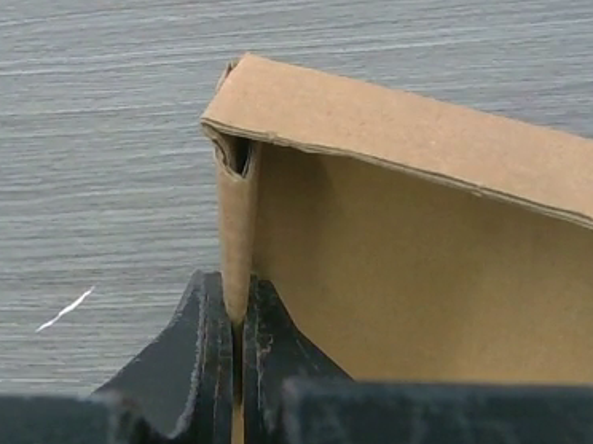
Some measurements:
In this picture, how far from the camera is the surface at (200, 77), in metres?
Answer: Maybe 0.271 metres.
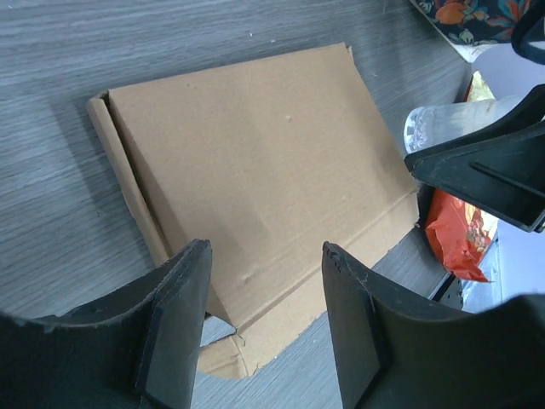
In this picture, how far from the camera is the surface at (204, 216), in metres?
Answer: Maybe 0.171 metres.
